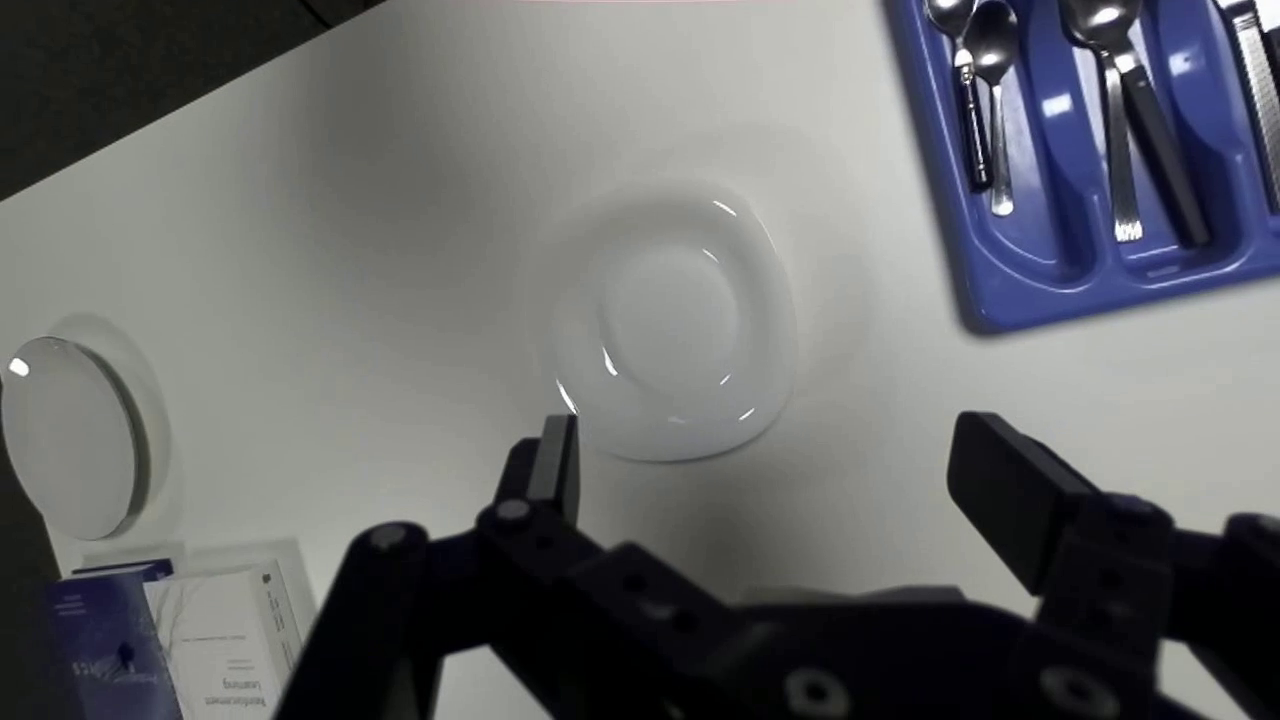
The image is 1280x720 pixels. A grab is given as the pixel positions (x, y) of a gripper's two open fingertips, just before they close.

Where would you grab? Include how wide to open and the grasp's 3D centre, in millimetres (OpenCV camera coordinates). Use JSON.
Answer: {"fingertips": [[541, 376], [619, 346]], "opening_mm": 82, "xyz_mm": [-43, 2, 593]}

